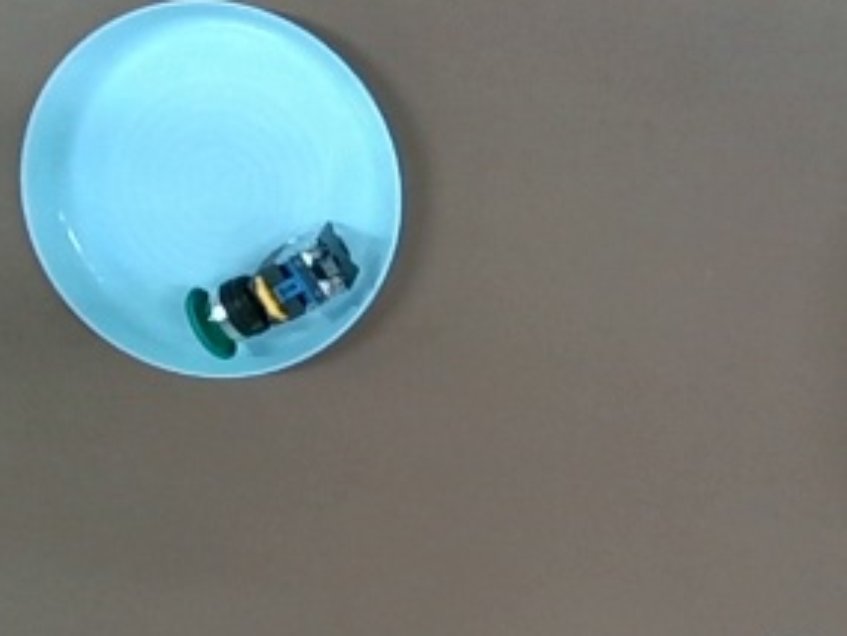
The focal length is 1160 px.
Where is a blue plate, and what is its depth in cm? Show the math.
Position in the image: (200, 132)
Opposite edges: (22, 188), (399, 188)
Size in pixels = 399 − 22 = 377 px
Physical size ≈ 18.3 cm
Depth = focal length × physical size / size in pixels = 1160 × 18.3 / 377 = 56.3 cm
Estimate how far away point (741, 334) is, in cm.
57.2
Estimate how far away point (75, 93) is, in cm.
55.1
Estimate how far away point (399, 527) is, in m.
0.602
